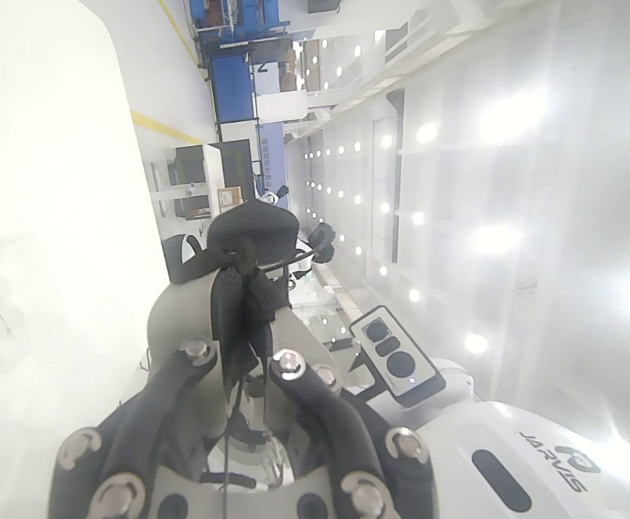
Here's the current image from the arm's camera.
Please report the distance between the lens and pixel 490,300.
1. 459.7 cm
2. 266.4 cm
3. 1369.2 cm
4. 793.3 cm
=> 1
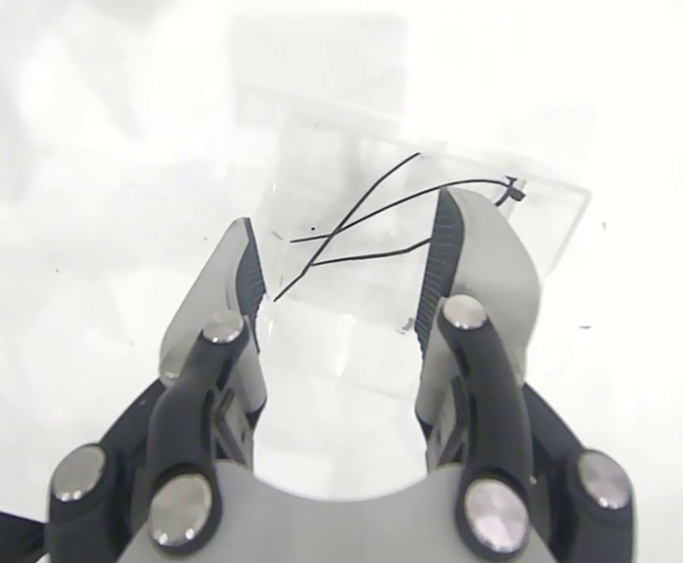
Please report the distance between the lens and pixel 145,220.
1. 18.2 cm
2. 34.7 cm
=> 1
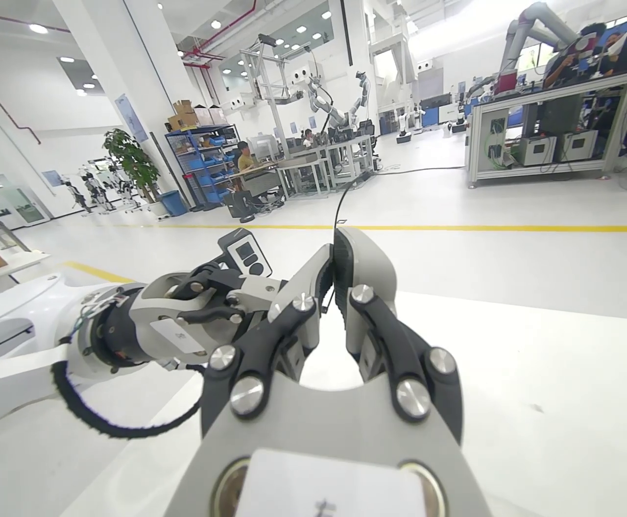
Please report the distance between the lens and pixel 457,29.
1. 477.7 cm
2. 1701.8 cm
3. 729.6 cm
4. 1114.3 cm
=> 1
